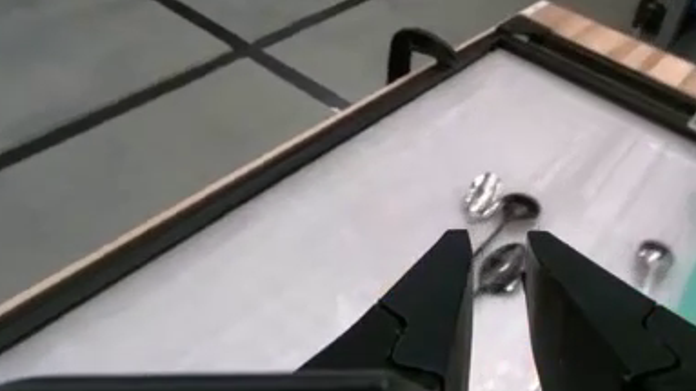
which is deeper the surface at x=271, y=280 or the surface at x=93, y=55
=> The surface at x=93, y=55.
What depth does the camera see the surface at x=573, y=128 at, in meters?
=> Roughly 0.67 metres.
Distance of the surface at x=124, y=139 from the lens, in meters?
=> Roughly 1.97 metres.
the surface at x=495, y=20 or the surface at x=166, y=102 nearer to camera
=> The surface at x=166, y=102.
